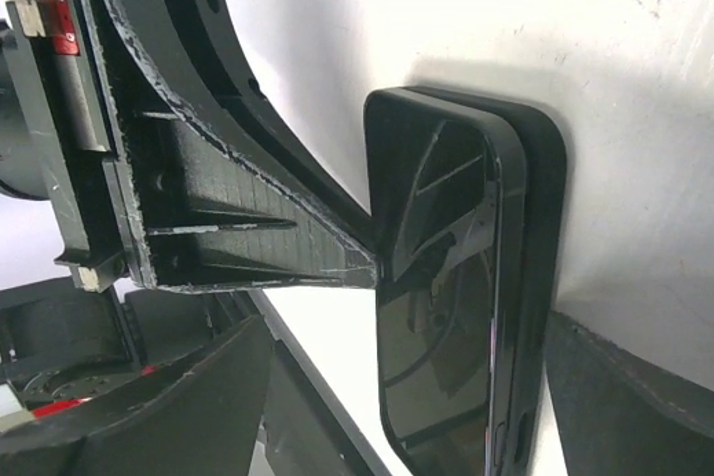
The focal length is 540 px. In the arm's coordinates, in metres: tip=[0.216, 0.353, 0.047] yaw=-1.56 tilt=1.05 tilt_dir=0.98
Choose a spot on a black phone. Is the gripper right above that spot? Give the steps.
Black phone: pixel (467, 169)
Spot straight below the gripper: (449, 312)
Error right in the picture ≈ 0.008 m
Error up in the picture ≈ 0.043 m
Picture right, in the arm's axes = (cos(yaw), sin(yaw)) = (cos(-1.56), sin(-1.56)) = (0.011, -1.000)
Picture up, in the arm's axes = (-sin(yaw), cos(yaw)) = (1.000, 0.011)
Move = error right × picture right + error up × picture up = 0.008 × (0.011, -1.000) + 0.043 × (1.000, 0.011) = (0.043, -0.008) m
New position = tip + move = (0.216, 0.353) + (0.043, -0.008) = (0.259, 0.345) m
Distance to move = √(0.043² + (-0.008)²) = 0.044 m
Lined up (within 0.02 m)? 0.044 ≥ 0.02, so no
